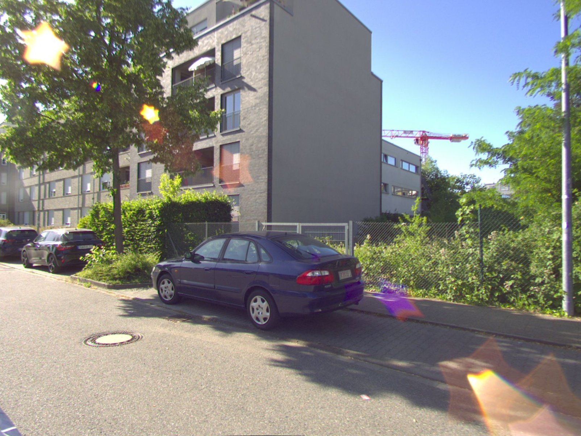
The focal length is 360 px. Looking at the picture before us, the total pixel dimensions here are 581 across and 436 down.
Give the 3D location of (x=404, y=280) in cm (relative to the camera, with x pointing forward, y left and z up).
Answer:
(858, -262, -140)

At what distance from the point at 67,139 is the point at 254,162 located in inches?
412

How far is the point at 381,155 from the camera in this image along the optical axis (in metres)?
29.6

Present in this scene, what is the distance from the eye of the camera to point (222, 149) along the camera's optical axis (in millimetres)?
20953

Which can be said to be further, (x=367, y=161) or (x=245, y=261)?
(x=367, y=161)

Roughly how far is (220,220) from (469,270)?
10.9 meters

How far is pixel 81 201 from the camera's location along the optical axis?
33419mm

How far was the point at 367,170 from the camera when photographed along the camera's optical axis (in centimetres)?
2774

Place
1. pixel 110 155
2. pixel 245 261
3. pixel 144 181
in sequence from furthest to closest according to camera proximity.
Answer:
1. pixel 144 181
2. pixel 110 155
3. pixel 245 261

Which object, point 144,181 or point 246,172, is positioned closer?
point 246,172

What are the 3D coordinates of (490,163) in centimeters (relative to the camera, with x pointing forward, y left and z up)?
(1026, -542, 145)

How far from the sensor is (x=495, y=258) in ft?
25.1

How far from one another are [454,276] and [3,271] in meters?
13.9

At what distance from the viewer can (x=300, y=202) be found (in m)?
20.9

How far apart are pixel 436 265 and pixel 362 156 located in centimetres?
1946

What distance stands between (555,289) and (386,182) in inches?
1234

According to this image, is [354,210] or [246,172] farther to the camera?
[354,210]

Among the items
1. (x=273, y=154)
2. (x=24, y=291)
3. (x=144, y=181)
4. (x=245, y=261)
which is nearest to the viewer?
(x=245, y=261)

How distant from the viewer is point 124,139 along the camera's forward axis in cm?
889

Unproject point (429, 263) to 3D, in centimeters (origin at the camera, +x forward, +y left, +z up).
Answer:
(867, -323, -103)

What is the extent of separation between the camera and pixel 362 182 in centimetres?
2705

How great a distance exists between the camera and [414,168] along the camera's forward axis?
44.0 meters

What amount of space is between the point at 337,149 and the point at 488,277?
18.0 m
